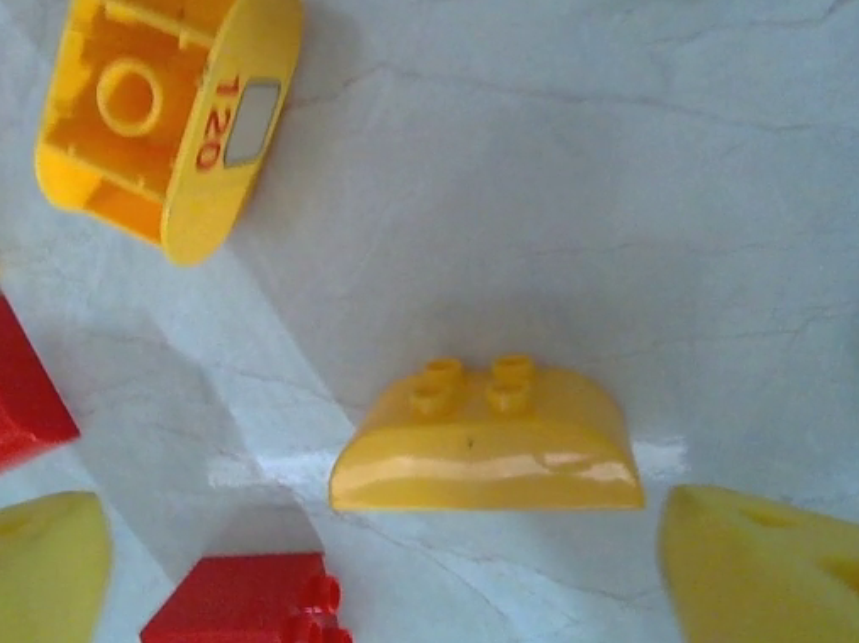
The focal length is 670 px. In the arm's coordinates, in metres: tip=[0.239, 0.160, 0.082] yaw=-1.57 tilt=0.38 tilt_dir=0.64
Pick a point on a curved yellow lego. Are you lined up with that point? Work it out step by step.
Curved yellow lego: at (490, 445)
Spot straight below the gripper: (431, 414)
Error right in the image ≈ 0.012 m
Error up in the image ≈ -0.005 m
Image right, in the arm's axes = (cos(yaw), sin(yaw)) = (cos(-1.57), sin(-1.57)) = (0.001, -1.000)
Image up, in the arm's axes = (-sin(yaw), cos(yaw)) = (1.000, 0.001)
Move = error right · image right + error up · image up = 0.012 · (0.001, -1.000) + (-0.005) · (1.000, 0.001) = (-0.005, -0.012) m
Target = tip + move = (0.239, 0.160) + (-0.005, -0.012) = (0.234, 0.148) m
Distance to move = √((-0.005)² + (-0.012)²) = 0.013 m
Lined up (within 0.02 m)? 0.013 < 0.02, so yes
